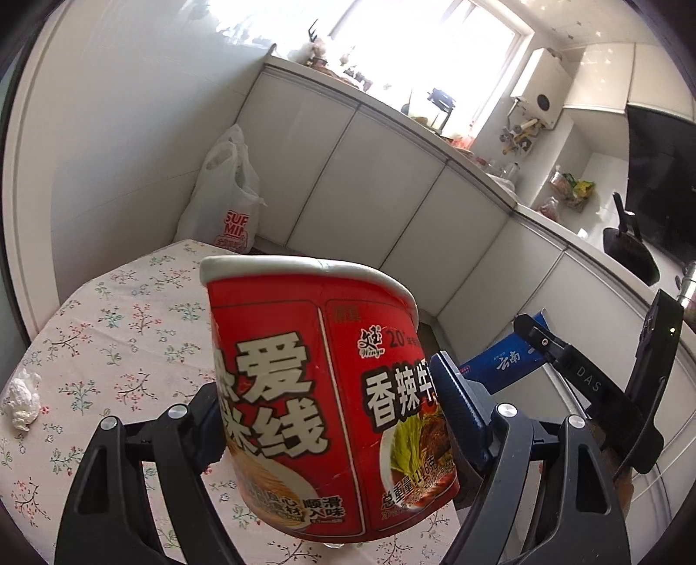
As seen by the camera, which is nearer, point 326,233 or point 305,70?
point 305,70

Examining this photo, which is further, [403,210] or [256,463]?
[403,210]

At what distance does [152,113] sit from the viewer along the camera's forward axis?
0.36 metres

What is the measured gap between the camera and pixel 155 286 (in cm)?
35.5

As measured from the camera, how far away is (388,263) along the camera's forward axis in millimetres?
1143

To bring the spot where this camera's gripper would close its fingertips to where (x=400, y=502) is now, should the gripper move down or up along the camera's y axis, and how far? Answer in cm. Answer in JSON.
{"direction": "down", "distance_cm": 3.1}

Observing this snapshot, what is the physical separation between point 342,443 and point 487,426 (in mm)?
48

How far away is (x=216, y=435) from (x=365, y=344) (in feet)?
0.20

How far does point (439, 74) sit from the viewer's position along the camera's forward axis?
1176mm

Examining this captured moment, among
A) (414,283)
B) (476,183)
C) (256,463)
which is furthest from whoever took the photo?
(414,283)

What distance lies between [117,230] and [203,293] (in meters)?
0.33

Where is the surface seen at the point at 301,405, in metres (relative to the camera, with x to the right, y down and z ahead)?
(-0.011, 0.030, 0.063)

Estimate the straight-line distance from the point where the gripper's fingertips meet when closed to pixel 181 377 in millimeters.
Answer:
254

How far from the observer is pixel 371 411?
0.227ft

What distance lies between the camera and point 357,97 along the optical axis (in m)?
0.78

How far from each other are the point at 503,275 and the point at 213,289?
113.4cm

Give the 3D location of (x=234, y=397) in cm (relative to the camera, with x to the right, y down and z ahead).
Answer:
(-2.9, 3.0, 6.4)

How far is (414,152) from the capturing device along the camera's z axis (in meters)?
0.90

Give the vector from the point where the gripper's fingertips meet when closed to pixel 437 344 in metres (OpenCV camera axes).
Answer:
(0.460, 0.245, 1.098)

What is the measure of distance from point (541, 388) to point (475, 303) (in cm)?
52.0

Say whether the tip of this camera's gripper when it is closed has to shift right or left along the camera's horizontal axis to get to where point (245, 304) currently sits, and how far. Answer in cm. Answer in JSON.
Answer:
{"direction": "left", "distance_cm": 2.6}

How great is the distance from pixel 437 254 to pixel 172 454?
118.4 centimetres

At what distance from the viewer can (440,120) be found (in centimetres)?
116.6

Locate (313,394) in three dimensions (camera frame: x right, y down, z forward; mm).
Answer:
(-8, 28, 65)

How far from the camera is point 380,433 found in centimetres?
6.7

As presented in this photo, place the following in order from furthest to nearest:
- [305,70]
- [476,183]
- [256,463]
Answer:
[476,183], [305,70], [256,463]

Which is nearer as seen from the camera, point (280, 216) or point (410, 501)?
point (410, 501)
